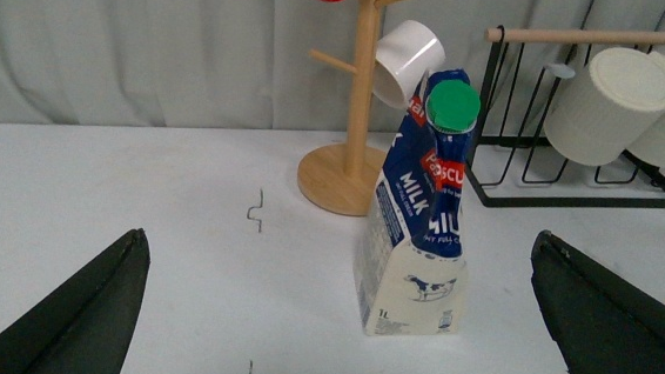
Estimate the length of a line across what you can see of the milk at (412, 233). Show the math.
Physical size ≈ 20.2 cm
Opposite edges: (406, 334), (424, 74)
Size in the image = sqrt((424 - 406)^2 + (334 - 74)^2) = 261 px
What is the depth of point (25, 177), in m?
0.545
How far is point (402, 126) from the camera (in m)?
0.365
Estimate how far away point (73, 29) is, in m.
0.538
